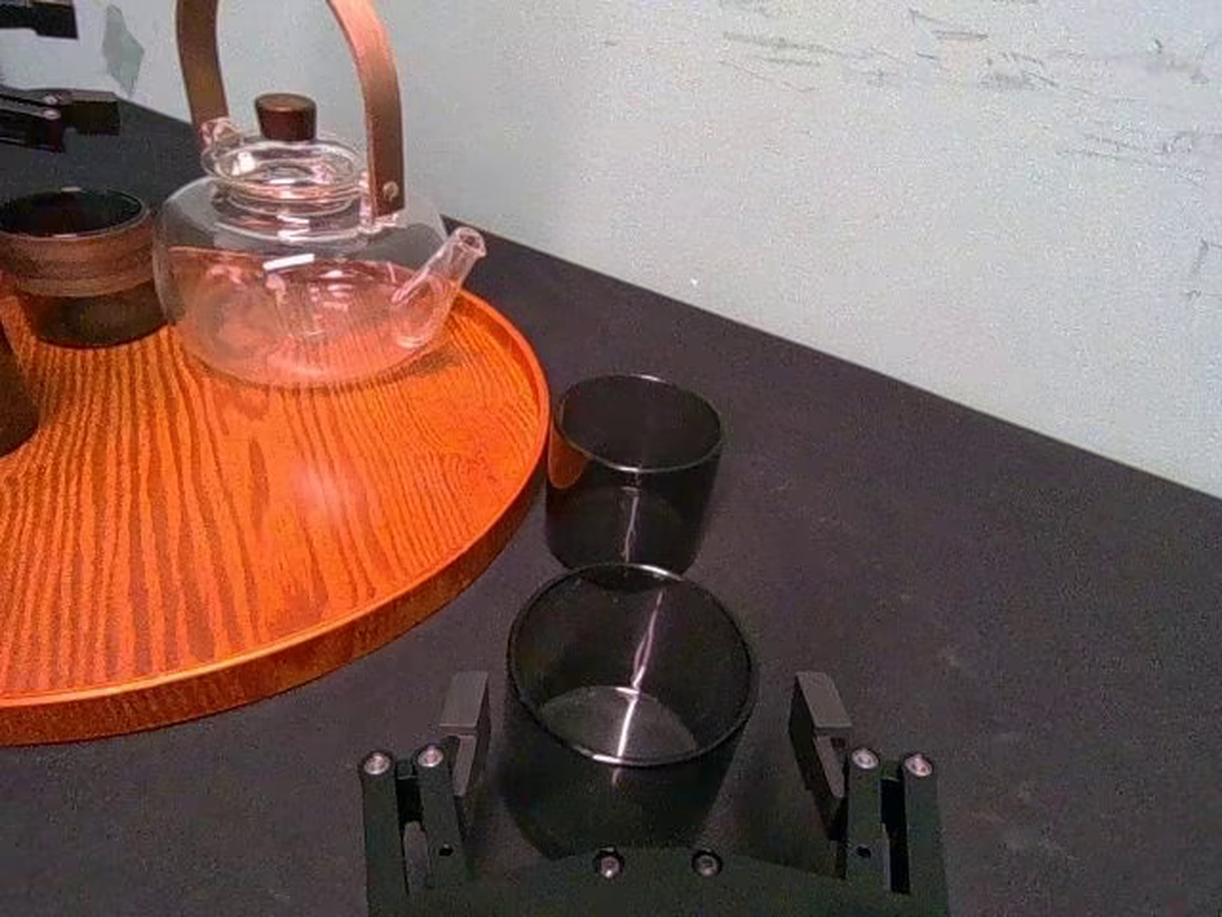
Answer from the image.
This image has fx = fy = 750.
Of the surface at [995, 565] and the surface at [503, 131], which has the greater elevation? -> The surface at [503, 131].
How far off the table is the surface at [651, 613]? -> Roughly 3.0 centimeters.
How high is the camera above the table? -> Roughly 21.2 centimeters.
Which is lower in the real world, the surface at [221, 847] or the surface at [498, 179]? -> The surface at [221, 847].
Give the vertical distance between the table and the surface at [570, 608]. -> Roughly 3.5 centimeters.
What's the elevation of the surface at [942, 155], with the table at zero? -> Roughly 12.4 centimeters.
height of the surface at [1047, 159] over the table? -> Roughly 13.3 centimeters.
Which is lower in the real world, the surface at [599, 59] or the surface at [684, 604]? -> The surface at [684, 604].
